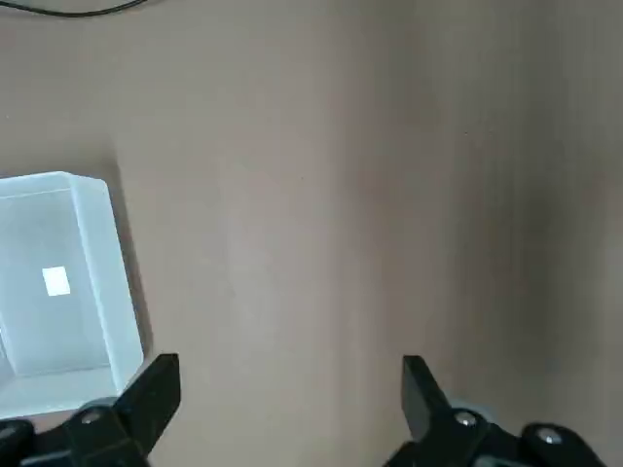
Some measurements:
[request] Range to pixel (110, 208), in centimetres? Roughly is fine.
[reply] It's roughly 57 centimetres from the lens.
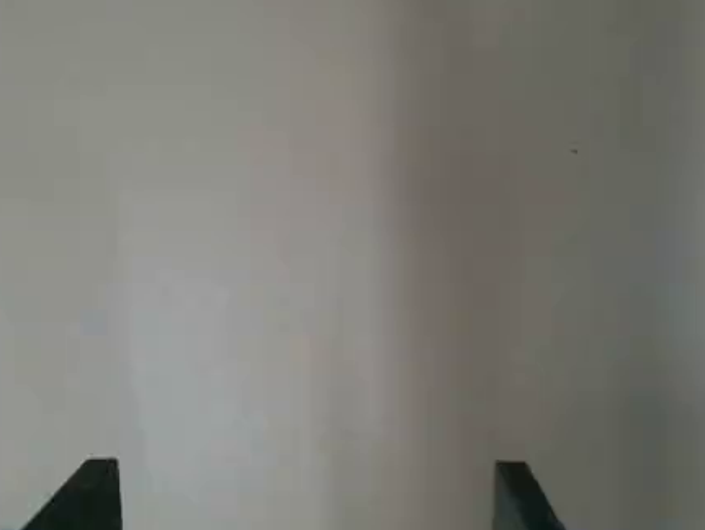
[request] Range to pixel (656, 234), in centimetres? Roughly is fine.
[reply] It's roughly 60 centimetres from the lens.
